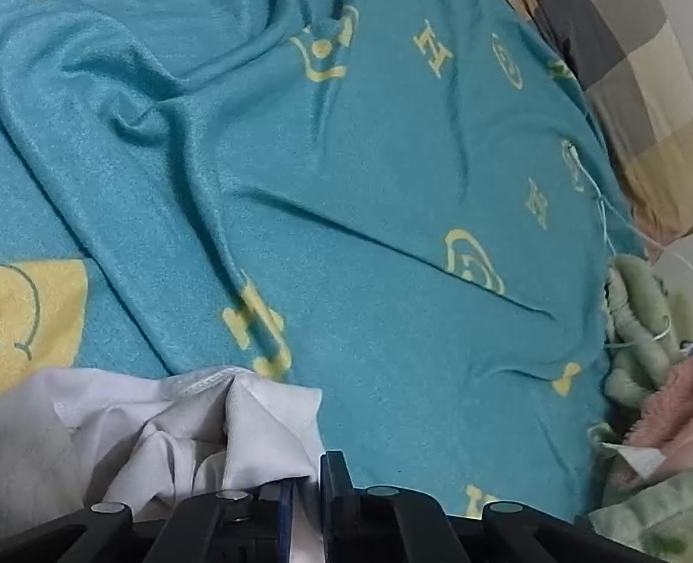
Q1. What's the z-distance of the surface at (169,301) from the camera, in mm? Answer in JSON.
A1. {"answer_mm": 194}

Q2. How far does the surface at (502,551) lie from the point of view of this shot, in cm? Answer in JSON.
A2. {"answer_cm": 8.2}

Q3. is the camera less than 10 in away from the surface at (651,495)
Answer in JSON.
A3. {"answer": false}

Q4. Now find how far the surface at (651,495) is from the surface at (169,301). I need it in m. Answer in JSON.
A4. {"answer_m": 0.500}

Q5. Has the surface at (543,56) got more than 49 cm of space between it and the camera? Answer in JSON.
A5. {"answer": true}

